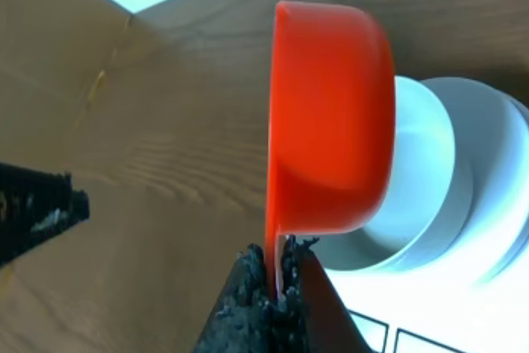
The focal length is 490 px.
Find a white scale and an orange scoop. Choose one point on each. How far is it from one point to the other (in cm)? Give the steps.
White scale: pixel (450, 315), depth ≈ 26.5 cm
Orange scoop: pixel (332, 76), depth ≈ 9.4 cm
Difference across the image ≈ 14.6 cm
Depth difference = 26.5 - 9.4 = 17.1 cm
Total distance = √(difference across the image² + depth difference²) = √(14.6² + 17.1²) = 22.5 cm
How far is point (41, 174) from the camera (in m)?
0.212
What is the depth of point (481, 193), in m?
0.264
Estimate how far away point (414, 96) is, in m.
0.280
